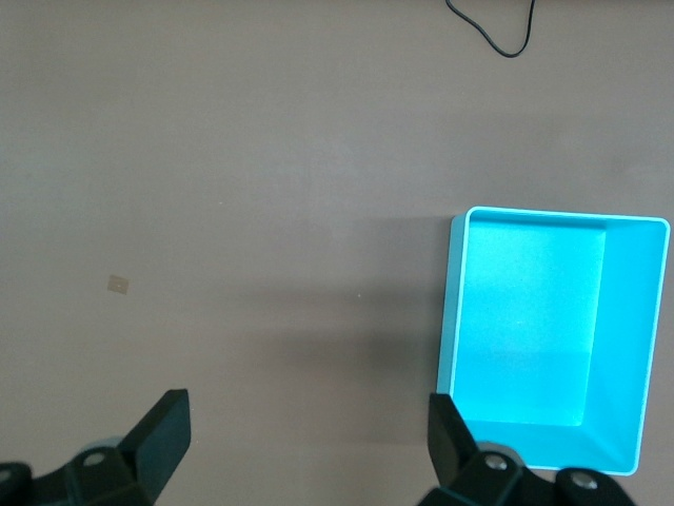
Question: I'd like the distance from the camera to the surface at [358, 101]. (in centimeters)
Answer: About 56.4 centimeters from the camera.

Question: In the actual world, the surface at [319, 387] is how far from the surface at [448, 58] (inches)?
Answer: Straight line: 19.7 inches.

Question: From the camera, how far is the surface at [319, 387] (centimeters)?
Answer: 59.9 centimeters.

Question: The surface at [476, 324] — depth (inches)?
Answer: The surface at [476, 324] sits about 23.1 inches away.

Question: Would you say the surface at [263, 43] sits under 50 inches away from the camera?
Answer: Yes

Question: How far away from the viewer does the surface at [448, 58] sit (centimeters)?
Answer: That's 55.7 centimeters.

